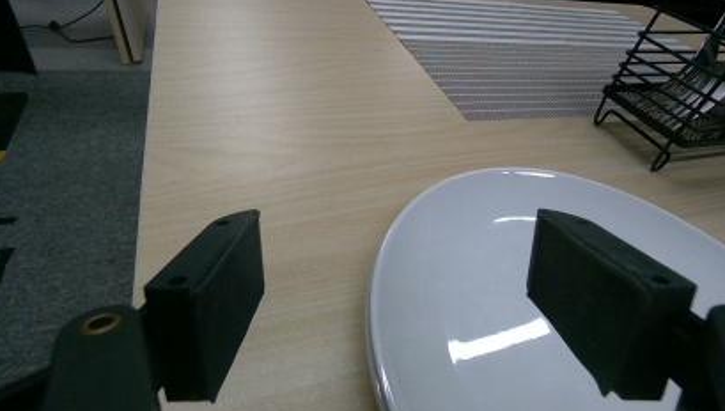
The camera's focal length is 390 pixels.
Question: What depth does the camera see point (153, 321) at?
A) 6.5 centimetres B) 10.0 centimetres C) 15.3 centimetres
Answer: A

Question: What depth does the camera see point (419, 128) at?
A) 19.5 centimetres B) 27.9 centimetres
Answer: B

Question: What depth does the camera see point (507, 100) at?
A) 70.6 centimetres B) 150.1 centimetres C) 33.2 centimetres
Answer: C

Question: What depth does the camera see point (717, 263) at?
A) 5.9 centimetres B) 10.7 centimetres C) 19.4 centimetres D) 35.2 centimetres
Answer: C

Question: What depth does the camera see point (279, 305) at?
A) 31.3 centimetres B) 16.4 centimetres
Answer: B

Question: What depth does the camera see point (202, 372) at?
A) 6.8 centimetres B) 10.3 centimetres
Answer: A

Question: I want to know how far point (183, 365) is from the camera.
A) 6.7 centimetres B) 4.5 centimetres
Answer: A

